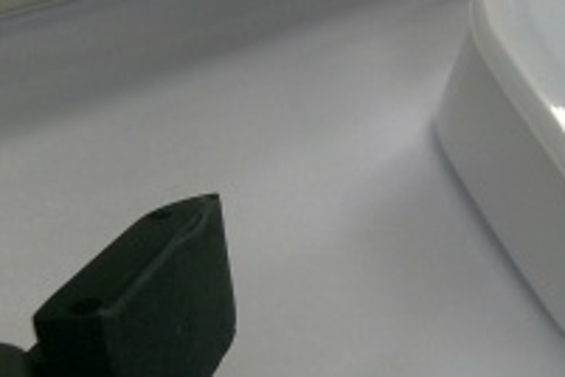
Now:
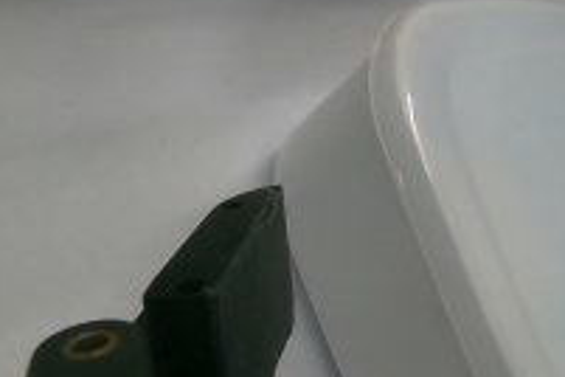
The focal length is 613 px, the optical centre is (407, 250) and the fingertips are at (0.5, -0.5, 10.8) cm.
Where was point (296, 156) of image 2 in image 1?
[444, 109]
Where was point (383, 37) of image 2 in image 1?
out of view
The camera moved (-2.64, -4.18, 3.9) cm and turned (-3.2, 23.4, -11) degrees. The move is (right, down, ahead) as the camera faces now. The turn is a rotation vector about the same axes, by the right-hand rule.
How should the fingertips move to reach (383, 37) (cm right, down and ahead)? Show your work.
In image 1: out of view, so can't triangulate
Depth by eye ≈ 12.9 cm
Right of the camera = (x − centre x) × depth ÷ focal length = (383 − 407) × 12.9 ÷ 613 = -0.5 cm
Down from the camera = (y − centre y) × depth ÷ focal length = (37 − 250) × 12.9 ÷ 613 = -4.5 cm
Offset = (right, down, depth) − fingertips = (-0.5, -4.5, 12.9) − (0.5, -0.5, 10.8) = (-1.0, -4.0, 2.1) cm
Between the fingers? no
